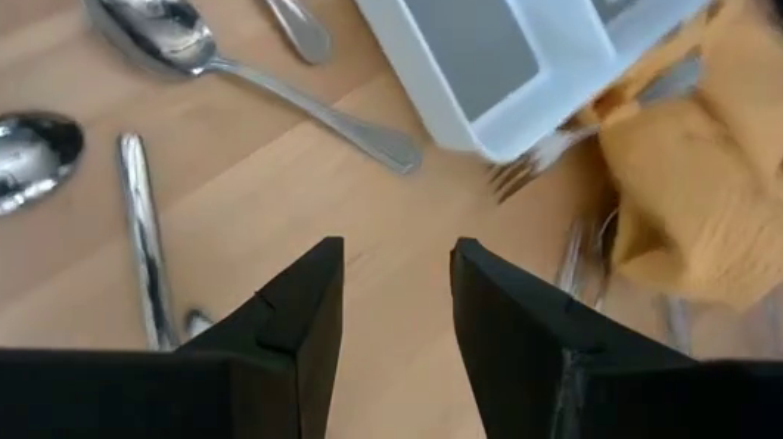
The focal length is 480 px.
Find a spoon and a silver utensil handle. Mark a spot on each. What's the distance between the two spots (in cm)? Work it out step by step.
Spoon: at (8, 158), depth ≈ 18.7 cm
Silver utensil handle: at (382, 142), depth ≈ 26.1 cm
Difference in the image plane ≈ 15.5 cm
Depth difference = 26.1 - 18.7 = 7.4 cm
Distance = sqrt(difference in the image plane^2 + depth difference^2) = sqrt(15.5^2 + 7.4^2) = 17.2 cm
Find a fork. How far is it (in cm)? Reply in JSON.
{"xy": [513, 174], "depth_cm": 29.6}
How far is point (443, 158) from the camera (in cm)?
27.6
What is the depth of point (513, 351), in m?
0.07
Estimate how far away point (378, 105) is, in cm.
26.2
